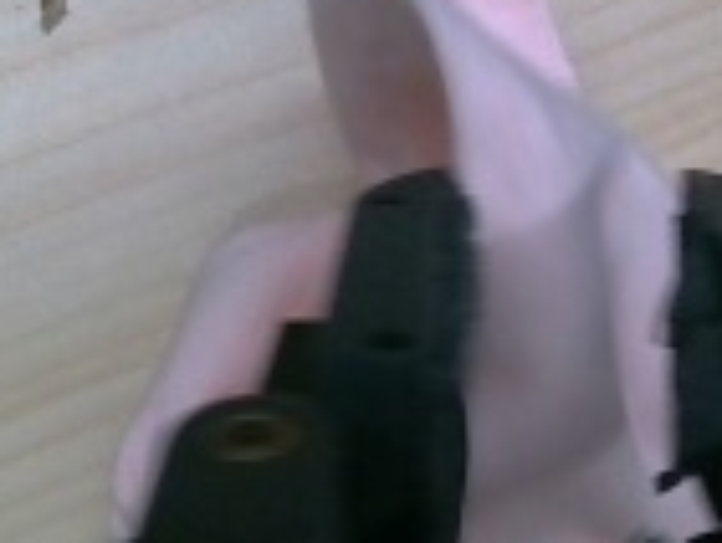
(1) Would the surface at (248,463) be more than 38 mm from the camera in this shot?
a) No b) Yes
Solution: b)
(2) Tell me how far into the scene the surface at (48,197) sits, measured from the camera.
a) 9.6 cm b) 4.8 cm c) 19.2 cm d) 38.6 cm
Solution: c)
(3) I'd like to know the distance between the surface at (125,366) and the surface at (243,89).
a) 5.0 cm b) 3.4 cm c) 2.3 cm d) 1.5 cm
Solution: a)
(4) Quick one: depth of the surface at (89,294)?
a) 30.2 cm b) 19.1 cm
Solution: b)
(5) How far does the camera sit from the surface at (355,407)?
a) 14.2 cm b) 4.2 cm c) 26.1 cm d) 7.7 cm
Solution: d)
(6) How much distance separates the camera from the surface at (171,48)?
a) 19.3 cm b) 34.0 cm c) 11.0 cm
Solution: a)
